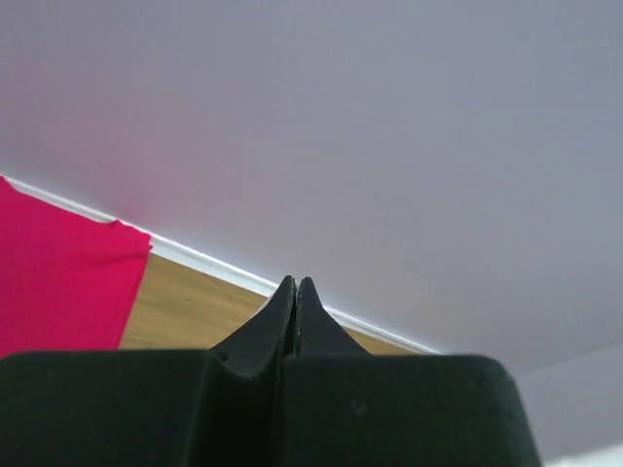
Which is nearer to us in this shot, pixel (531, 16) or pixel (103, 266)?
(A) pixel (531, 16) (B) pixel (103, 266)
A

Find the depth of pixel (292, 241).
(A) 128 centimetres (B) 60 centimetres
B

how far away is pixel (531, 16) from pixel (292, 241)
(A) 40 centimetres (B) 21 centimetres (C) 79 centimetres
A

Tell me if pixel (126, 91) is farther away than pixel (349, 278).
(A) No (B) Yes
A

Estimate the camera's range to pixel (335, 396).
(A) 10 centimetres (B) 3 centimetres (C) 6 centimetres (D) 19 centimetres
B

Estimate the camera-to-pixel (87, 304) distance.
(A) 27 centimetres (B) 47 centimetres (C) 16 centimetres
B

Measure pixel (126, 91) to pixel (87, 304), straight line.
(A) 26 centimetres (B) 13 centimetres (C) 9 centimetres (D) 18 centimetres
A

